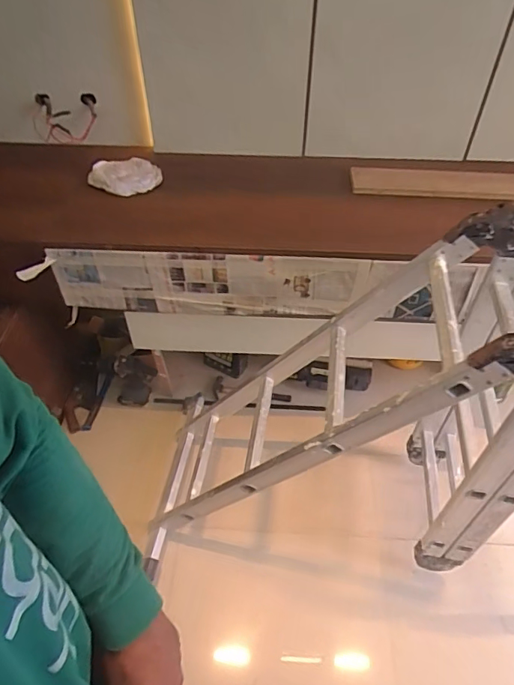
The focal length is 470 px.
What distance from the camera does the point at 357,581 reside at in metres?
1.358

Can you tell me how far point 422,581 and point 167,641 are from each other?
108.6 cm

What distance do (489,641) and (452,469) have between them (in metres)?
0.442

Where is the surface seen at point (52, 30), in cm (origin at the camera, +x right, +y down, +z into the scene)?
(-52.0, -79.5, 120.3)

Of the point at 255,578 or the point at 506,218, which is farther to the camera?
the point at 255,578

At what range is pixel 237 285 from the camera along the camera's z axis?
1173mm

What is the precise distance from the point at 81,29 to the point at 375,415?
1166 mm

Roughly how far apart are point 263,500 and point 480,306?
0.863m

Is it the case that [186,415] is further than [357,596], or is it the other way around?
[186,415]

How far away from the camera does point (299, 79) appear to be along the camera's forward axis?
109.2 cm

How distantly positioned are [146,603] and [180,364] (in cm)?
141.2

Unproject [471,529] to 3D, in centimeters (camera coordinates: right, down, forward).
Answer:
(49.5, 43.1, 108.9)

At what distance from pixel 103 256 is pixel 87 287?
11.6 centimetres

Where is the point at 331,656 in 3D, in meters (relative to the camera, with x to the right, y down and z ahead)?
(0.198, 0.832, 1.254)

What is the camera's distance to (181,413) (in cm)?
166.4

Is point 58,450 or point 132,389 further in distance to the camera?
point 132,389

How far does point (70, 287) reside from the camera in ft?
3.929

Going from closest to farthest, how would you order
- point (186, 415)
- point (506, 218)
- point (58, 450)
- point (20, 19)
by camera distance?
1. point (58, 450)
2. point (506, 218)
3. point (20, 19)
4. point (186, 415)

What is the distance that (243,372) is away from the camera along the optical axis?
1778 millimetres

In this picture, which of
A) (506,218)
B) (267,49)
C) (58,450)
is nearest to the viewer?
(58,450)

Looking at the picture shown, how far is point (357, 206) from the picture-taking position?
121.2 centimetres

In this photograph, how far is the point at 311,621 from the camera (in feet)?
4.295

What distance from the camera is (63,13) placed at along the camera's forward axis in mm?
1165
